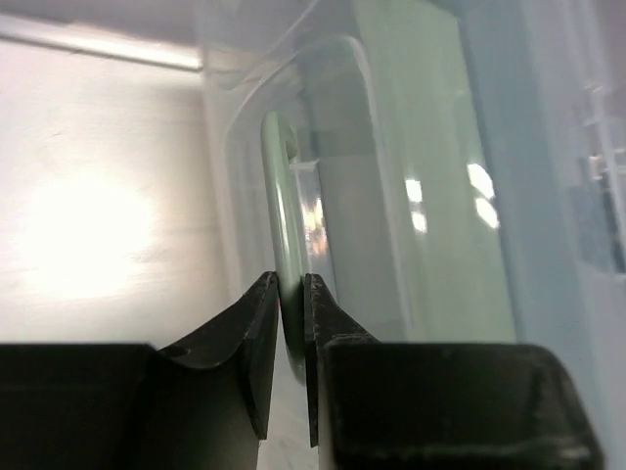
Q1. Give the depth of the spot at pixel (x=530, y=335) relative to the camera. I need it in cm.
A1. 22.0 cm

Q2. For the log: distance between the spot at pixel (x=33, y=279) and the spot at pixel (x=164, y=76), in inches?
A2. 9.3 in

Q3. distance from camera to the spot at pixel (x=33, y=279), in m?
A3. 0.332 m

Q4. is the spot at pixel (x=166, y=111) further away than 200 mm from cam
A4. yes

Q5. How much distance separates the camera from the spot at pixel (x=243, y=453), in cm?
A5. 8.0 cm

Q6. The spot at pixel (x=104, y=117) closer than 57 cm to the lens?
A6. yes

